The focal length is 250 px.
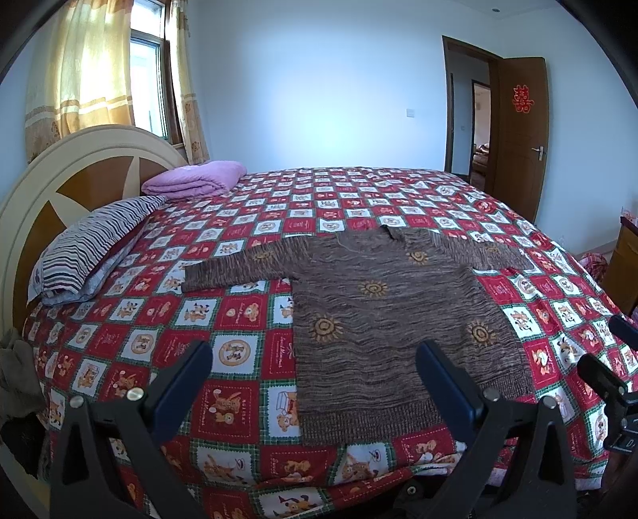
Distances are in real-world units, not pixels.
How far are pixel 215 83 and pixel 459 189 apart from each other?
7.658ft

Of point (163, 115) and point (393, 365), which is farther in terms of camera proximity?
point (163, 115)

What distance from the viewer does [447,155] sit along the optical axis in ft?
7.121

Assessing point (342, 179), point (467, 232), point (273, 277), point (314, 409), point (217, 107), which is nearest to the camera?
point (314, 409)

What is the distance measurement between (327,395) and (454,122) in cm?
472.7

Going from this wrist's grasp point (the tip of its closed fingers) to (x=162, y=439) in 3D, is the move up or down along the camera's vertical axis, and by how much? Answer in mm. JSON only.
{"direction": "down", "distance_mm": 22}

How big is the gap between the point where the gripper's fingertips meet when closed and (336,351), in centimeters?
22.6

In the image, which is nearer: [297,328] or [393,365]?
[393,365]

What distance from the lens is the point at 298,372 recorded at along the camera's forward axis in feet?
1.042

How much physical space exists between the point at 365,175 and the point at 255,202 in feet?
2.223

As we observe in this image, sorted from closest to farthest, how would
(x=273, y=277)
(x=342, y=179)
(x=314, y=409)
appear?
(x=314, y=409) < (x=273, y=277) < (x=342, y=179)

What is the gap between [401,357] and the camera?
0.321 m

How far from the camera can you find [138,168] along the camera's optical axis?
1.048m

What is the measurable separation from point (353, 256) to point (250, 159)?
2.081 m

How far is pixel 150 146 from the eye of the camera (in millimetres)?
1117

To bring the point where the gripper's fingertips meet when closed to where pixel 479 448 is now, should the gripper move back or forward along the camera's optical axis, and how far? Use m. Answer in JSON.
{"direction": "back", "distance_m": 0.091}

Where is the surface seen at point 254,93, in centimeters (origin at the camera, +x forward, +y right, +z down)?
(183.5, -54.7, -171.6)

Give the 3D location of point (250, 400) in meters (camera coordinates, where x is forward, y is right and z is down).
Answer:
(0.289, -0.083, 0.172)

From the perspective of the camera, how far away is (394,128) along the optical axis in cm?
204.3

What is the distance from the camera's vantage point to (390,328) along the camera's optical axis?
36.9 centimetres

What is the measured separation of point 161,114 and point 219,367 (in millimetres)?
1996

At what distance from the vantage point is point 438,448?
21.9 cm

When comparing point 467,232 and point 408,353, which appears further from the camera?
point 467,232

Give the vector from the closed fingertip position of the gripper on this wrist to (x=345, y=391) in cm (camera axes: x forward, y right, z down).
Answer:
(16.0, 4.5, 12.1)

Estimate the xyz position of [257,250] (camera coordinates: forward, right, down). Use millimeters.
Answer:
(611, -137, -55)

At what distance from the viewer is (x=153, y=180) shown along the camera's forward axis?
42.09 inches

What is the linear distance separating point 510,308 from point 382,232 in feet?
1.273
